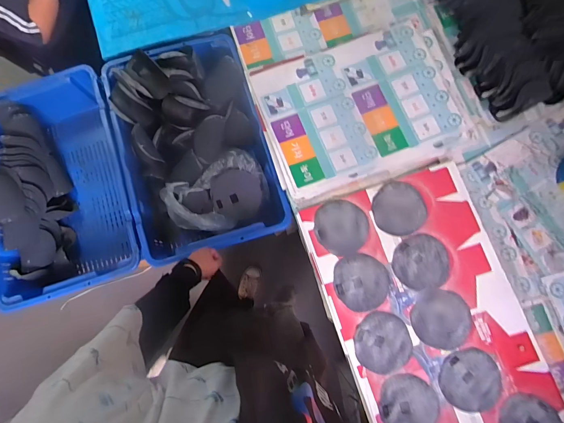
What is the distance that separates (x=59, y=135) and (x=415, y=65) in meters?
1.196

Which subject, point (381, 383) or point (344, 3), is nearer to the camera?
point (381, 383)

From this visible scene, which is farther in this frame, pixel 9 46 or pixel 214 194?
pixel 9 46

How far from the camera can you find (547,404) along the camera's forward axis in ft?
3.031

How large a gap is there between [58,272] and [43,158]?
383 mm

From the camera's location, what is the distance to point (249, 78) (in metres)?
0.998

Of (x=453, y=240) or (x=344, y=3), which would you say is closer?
(x=453, y=240)

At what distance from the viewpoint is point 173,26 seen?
1.028 m

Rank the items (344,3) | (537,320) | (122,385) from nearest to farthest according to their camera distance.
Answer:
1. (122,385)
2. (537,320)
3. (344,3)

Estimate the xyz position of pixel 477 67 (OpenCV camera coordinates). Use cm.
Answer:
(57.6, -42.6, 100.2)

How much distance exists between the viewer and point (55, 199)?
1009 mm

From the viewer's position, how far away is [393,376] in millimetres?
883

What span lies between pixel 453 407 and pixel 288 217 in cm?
66.6

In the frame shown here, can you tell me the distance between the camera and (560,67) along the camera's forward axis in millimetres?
993

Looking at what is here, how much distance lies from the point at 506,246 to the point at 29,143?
150.6 cm

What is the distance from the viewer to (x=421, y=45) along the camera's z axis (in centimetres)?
107.1

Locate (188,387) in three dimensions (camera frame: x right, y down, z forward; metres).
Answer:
(-0.094, 0.176, 0.314)

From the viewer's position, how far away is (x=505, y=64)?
970 mm

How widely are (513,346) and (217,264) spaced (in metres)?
0.848

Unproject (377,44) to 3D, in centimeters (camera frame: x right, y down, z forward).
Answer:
(29.8, -53.0, 104.6)

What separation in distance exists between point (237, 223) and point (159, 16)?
2.403 ft

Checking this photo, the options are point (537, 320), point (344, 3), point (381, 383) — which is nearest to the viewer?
point (381, 383)

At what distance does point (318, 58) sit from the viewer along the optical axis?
1026 millimetres
